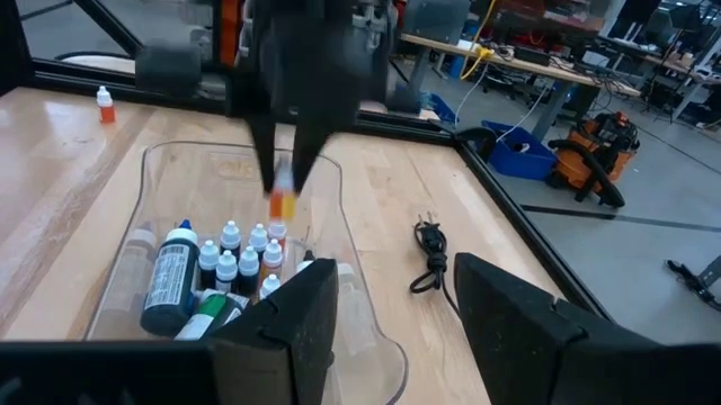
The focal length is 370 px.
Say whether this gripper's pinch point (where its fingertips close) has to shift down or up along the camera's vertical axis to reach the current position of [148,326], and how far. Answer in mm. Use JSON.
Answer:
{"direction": "down", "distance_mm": 72}

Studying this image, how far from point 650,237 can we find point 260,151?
2966 mm

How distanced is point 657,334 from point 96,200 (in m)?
2.165

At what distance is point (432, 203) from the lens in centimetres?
53.2

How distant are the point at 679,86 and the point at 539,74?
12.002 ft

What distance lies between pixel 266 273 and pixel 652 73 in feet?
19.885

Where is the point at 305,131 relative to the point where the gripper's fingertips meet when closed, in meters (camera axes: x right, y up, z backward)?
(-0.050, 0.072, -0.148)

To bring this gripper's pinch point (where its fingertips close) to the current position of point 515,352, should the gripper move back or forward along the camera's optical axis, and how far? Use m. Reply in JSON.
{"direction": "back", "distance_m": 0.037}

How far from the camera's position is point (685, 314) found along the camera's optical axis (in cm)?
183.4

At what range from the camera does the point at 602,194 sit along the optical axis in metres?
2.672

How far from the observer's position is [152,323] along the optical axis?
0.883 feet

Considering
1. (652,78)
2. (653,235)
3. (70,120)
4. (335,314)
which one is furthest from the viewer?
(652,78)

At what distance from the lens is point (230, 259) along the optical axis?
12.21 inches

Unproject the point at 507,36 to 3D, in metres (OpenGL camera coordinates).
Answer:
(1.085, 1.265, -2.696)

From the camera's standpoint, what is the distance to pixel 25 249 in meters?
0.311

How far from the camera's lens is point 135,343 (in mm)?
36

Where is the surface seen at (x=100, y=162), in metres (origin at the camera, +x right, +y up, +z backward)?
(-0.309, 0.052, -0.427)

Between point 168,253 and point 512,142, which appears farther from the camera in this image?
point 512,142

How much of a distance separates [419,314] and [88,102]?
1.802 feet

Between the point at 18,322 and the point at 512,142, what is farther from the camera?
the point at 512,142

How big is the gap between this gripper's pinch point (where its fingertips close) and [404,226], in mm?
364

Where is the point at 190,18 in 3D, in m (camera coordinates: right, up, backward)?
(-1.143, 1.258, -2.420)

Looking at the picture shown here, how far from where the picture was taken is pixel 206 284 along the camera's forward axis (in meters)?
0.317

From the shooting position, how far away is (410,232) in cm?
46.2

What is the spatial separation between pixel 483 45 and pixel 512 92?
2.220 metres

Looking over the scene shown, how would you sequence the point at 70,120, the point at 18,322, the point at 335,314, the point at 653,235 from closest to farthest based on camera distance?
the point at 335,314 → the point at 18,322 → the point at 70,120 → the point at 653,235
